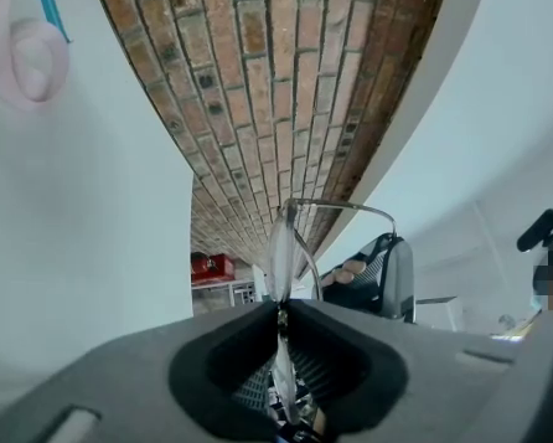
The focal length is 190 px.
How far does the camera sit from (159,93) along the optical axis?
1.134 feet

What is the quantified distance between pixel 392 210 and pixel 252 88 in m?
0.932

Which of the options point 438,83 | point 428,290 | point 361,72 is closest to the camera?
point 438,83

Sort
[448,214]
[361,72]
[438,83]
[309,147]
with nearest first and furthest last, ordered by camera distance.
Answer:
[438,83]
[361,72]
[309,147]
[448,214]

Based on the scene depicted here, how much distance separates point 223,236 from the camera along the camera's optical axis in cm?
125.7

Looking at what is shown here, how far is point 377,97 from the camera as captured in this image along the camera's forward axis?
462 millimetres

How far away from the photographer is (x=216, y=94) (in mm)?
389

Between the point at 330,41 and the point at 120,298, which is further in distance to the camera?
the point at 330,41

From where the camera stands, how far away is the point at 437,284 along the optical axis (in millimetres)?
1424

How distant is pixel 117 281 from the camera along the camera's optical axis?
9.78 inches

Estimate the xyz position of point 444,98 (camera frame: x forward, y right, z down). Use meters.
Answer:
(0.300, 0.403, -0.293)

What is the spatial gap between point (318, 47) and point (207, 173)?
52.2 cm

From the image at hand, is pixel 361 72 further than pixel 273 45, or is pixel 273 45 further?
pixel 361 72

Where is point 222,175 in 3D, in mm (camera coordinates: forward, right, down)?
(681, -204, -172)

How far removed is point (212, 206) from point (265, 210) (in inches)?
11.42

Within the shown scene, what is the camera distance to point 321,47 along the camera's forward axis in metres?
0.320

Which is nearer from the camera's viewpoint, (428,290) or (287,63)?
(287,63)

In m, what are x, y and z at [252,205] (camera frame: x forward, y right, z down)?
(0.943, -0.123, -0.082)

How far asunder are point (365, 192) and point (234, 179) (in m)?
0.595

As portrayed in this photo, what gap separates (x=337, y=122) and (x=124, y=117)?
0.576 meters

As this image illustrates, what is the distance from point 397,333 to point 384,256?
0.126m

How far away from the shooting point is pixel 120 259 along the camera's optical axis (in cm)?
26.5

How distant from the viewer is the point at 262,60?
1.090 ft
